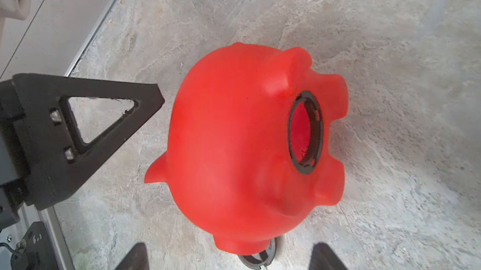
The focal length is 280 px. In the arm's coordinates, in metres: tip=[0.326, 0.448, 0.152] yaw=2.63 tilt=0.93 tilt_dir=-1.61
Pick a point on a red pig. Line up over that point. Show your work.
Red pig: pixel (244, 146)
Going straight down, the gripper lands at: (324, 226)
Error right in the picture ~ -0.009 m
Error up in the picture ~ 0.039 m
Picture right, in the arm's axes = (cos(yaw), sin(yaw)) = (cos(2.63), sin(2.63)) = (-0.872, 0.490)
Picture up, in the arm's axes = (-sin(yaw), cos(yaw)) = (-0.490, -0.872)
Move = error right * picture right + error up * picture up = -0.009 * (-0.872, 0.490) + 0.039 * (-0.490, -0.872) = (-0.011, -0.038) m
Target = tip + move = (0.326, 0.448) + (-0.011, -0.038) = (0.315, 0.410) m
Distance to move = sqrt((-0.011)**2 + (-0.038)**2) = 0.040 m
Lined up to begin with (within 0.02 m)? 0.040 >= 0.02, so no
